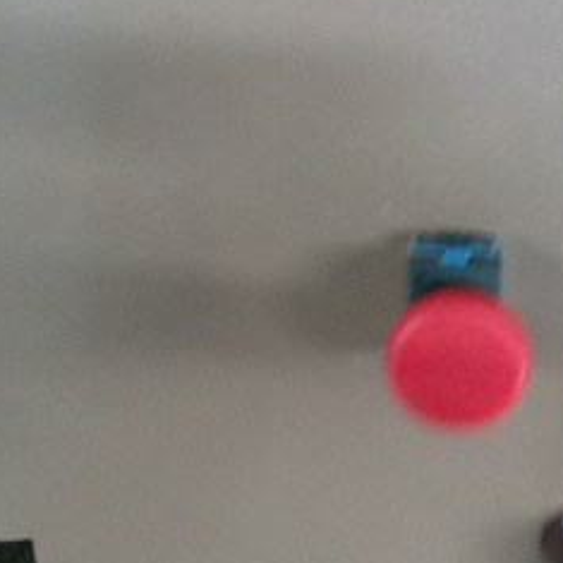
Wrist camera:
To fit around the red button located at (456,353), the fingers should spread 38 mm.
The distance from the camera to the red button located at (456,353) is 243 mm.
